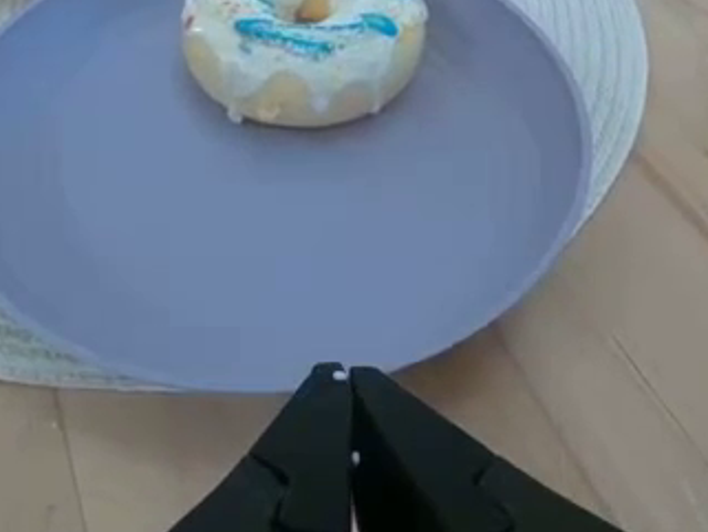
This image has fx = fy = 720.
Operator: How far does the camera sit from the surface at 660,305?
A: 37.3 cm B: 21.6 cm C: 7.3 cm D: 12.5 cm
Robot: B
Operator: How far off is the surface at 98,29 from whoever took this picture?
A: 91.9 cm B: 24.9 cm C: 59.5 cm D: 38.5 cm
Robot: B
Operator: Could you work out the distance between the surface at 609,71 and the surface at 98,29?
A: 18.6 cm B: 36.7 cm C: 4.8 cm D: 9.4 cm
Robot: A
